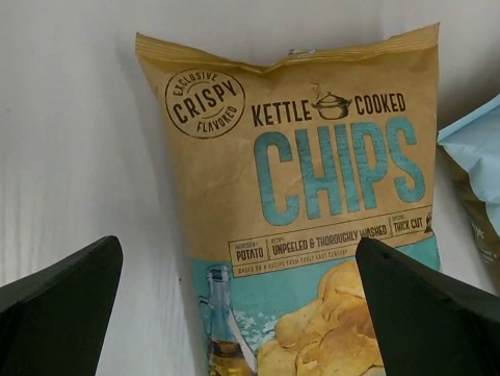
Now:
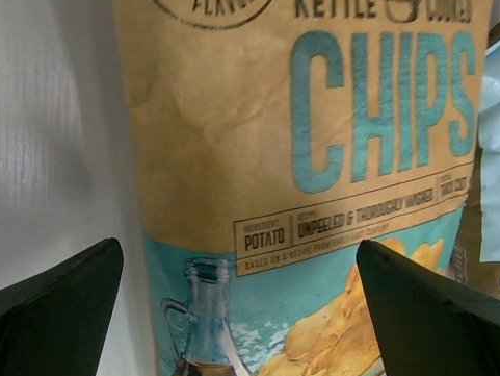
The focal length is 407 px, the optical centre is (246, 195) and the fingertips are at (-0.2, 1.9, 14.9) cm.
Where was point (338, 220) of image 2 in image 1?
[303, 244]
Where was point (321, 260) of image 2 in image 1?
[293, 272]
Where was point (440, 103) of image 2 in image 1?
[381, 166]
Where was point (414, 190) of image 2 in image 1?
[366, 225]
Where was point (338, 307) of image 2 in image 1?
[316, 310]
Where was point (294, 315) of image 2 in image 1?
[279, 310]
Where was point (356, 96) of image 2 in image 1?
[303, 165]
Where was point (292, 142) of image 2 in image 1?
[261, 194]
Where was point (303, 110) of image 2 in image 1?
[265, 176]
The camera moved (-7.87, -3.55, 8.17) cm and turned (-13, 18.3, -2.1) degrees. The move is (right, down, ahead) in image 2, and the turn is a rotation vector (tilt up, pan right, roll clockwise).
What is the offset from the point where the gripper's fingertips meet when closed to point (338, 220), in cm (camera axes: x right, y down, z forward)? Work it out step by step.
In image 1: (303, 244)
Lens distortion: small
Corrected for the turn = (303, 244) rotated by (13, -18.3, 2.1) degrees = (171, 150)
Shift in x = 171 − 338 = -167 px
Pixels from centre = 171 − 246 = -75 px
Depth = (focal length × move right − pixels from centre × move ahead) ÷ shift = (407 × (-7.87) − (-75) × 8.17) ÷ (-167) = (-3203.09 − (-612.75)) ÷ (-167) = -2590.34 ÷ (-167) = 15.5 cm
Right of the camera = (x − centre x) × depth ÷ focal length = (338 − 246) × 15.5 ÷ 407 = 3.5 cm
Down from the camera = (y − centre y) × depth ÷ focal length = (220 − 195) × 15.5 ÷ 407 = 1.0 cm
Offset = (right, down, depth) − fingertips = (3.5, 1.0, 15.5) − (-0.2, 1.9, 14.9) = (3.7, -0.9, 0.6) cm
Is that point where the fingertips would close? maybe
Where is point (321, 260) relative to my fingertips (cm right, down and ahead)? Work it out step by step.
In image 1: (293, 272)
Lens distortion: small
Corrected for the turn = (293, 272) rotated by (13, -18.3, 2.1) degrees = (160, 178)
Shift in x = 160 − 321 = -161 px
Pixels from centre = 160 − 246 = -86 px
Depth = (focal length × move right − pixels from centre × move ahead) ÷ shift = (407 × (-7.87) − (-86) × 8.17) ÷ (-161) = (-3203.09 − (-702.62)) ÷ (-161) = -2500.47 ÷ (-161) = 15.5 cm
Right of the camera = (x − centre x) × depth ÷ focal length = (321 − 246) × 15.5 ÷ 407 = 2.9 cm
Down from the camera = (y − centre y) × depth ÷ focal length = (260 − 195) × 15.5 ÷ 407 = 2.5 cm
Offset = (right, down, depth) − fingertips = (2.9, 2.5, 15.5) − (-0.2, 1.9, 14.9) = (3.1, 0.6, 0.6) cm
Is that point where the fingertips would close? maybe
